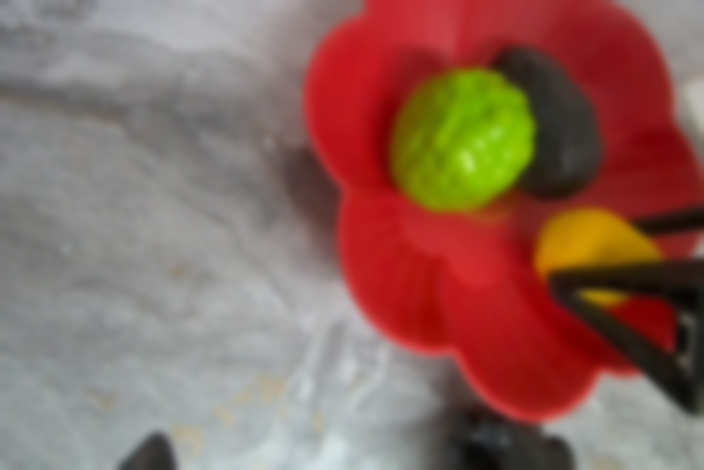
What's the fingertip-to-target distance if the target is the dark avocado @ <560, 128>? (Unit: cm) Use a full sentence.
The distance from the fingertips to the dark avocado @ <560, 128> is 20.2 centimetres.
